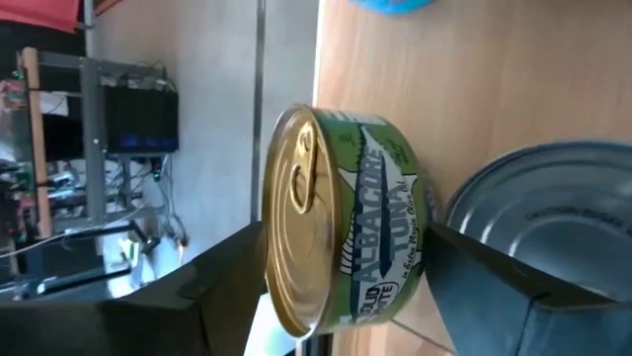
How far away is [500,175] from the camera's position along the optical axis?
0.11 meters

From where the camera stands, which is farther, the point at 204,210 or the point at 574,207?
the point at 204,210

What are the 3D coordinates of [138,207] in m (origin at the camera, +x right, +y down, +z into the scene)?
(-1.623, 0.235, 2.878)

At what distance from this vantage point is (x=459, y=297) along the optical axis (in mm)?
81

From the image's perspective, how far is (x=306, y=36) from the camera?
1.45 metres

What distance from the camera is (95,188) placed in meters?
2.40

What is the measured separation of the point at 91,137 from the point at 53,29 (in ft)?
8.03

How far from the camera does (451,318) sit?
0.09m

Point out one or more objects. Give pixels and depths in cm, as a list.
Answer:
- silver-lidded can [553, 227]: 10.0 cm
- green-labelled albacore tuna can [341, 232]: 8.7 cm

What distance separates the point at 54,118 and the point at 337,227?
10.029 feet

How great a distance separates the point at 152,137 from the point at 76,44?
2463mm

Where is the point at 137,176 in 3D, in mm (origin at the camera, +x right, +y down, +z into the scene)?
(-1565, -40, 2759)

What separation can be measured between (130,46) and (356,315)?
3688mm

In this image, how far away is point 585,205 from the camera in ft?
0.31

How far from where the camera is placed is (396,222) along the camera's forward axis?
0.308ft

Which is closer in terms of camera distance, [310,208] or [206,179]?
[310,208]

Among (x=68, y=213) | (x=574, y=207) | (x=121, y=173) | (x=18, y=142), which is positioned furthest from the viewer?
(x=121, y=173)

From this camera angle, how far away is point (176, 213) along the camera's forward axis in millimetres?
2639
